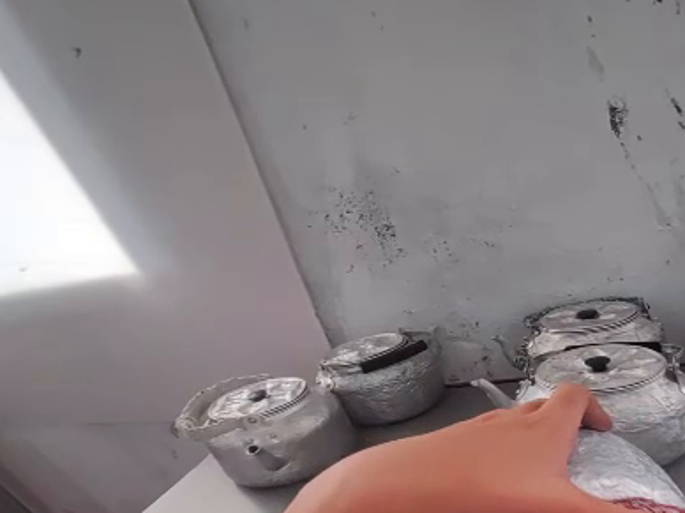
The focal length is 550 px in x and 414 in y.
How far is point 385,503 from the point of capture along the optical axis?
0.169 metres

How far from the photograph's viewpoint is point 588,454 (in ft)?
0.750

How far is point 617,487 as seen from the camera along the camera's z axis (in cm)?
20.4

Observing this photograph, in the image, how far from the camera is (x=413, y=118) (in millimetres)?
635

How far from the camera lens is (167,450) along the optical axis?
102.6cm

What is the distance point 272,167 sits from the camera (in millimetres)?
706

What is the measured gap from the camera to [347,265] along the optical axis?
711 mm

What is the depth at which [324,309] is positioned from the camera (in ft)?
2.451

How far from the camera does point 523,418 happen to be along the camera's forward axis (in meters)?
0.227

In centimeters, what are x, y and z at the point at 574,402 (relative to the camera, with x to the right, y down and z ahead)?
(11.2, 8.8, 24.2)

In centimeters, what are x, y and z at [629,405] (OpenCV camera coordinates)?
(20.7, 13.3, 35.4)
